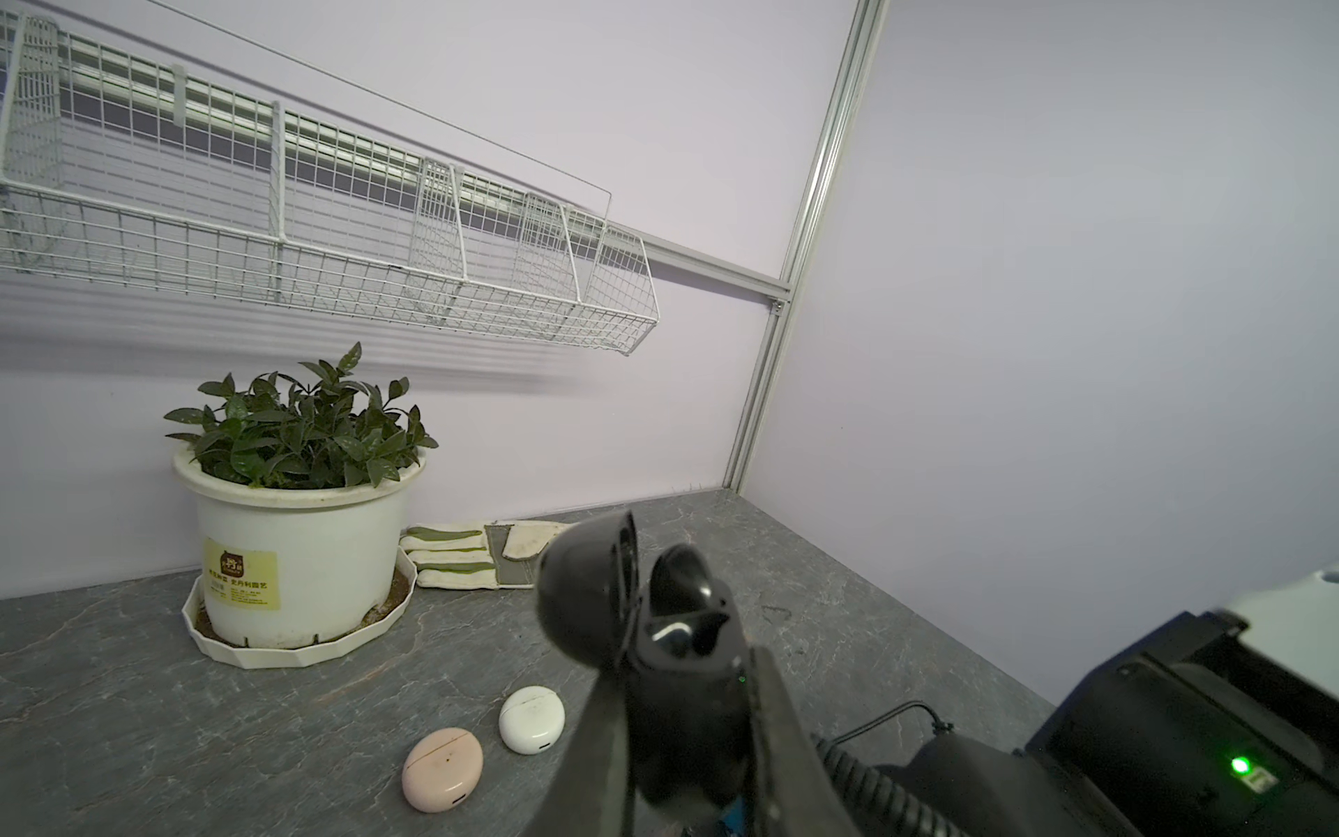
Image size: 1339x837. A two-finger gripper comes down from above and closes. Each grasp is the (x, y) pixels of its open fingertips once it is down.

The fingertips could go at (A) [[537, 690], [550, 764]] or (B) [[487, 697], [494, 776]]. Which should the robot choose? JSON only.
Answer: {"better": "A", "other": "slips"}

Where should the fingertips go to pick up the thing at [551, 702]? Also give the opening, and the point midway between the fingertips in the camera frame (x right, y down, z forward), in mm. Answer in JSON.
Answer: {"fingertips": [[485, 721], [575, 731]], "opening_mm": 70, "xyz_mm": [-117, 234, 373]}

